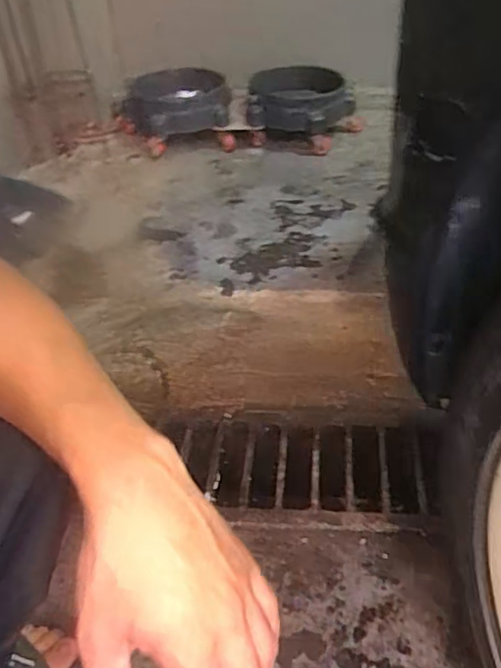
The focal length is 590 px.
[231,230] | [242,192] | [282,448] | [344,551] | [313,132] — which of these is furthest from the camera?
[313,132]

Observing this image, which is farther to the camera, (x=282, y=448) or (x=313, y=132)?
(x=313, y=132)

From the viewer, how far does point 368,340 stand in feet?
3.54

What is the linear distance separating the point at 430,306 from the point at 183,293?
2.455 ft

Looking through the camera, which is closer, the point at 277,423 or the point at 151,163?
the point at 277,423

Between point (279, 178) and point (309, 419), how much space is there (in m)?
0.82

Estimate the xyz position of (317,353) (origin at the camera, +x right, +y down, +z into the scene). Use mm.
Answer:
(120, 35, 1064)

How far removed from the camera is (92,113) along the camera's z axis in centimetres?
158.1

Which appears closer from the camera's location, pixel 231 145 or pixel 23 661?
pixel 23 661

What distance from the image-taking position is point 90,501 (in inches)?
12.12

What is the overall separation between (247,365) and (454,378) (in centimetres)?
53.4

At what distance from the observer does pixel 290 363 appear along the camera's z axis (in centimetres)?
104.4

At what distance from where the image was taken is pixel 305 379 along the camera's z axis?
1013 millimetres

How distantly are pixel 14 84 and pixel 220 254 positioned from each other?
76.5cm

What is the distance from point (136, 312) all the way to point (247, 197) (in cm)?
48.8

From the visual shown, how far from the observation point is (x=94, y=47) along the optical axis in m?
1.68

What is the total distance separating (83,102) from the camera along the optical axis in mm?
1565

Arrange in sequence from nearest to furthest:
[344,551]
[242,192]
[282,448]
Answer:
[344,551], [282,448], [242,192]

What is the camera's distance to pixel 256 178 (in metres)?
1.57

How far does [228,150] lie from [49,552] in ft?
4.81

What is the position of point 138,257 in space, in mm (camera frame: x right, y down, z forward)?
(-250, -172, 1330)

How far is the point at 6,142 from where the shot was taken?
65.22 inches

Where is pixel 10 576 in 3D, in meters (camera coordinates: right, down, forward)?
(-0.176, 0.178, 0.446)
